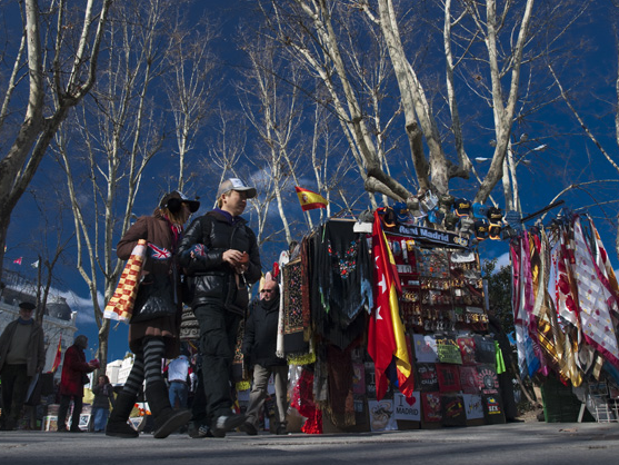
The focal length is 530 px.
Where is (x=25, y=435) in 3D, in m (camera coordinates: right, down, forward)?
(-2.65, 1.89, 4.97)

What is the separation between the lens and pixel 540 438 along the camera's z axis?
3602mm

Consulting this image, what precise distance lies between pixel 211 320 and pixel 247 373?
4.10 m

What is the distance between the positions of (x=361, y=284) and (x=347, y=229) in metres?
0.86

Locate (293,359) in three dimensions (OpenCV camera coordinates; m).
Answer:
(-0.20, 1.61, 6.74)

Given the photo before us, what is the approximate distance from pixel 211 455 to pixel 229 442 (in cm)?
109

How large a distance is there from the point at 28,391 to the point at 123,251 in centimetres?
568

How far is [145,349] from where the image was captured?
3.69 m

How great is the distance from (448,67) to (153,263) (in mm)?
9761

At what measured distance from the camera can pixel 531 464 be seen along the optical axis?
1.84m

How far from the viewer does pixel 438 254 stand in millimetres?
7961

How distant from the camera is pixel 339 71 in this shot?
935cm

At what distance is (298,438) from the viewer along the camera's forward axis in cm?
410

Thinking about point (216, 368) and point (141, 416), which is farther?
point (141, 416)

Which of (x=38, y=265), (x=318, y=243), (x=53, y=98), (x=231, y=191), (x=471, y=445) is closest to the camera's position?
(x=471, y=445)

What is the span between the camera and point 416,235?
745 cm

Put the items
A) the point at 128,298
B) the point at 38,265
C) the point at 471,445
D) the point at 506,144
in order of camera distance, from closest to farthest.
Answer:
the point at 471,445 → the point at 128,298 → the point at 506,144 → the point at 38,265

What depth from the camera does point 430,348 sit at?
7.32m

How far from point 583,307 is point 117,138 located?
549 inches

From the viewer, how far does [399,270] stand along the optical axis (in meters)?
7.64

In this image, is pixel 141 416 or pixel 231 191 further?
pixel 141 416

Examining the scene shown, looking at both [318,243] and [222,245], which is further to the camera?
[318,243]

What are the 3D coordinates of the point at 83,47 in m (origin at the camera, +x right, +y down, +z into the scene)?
(-3.60, -2.95, 8.50)
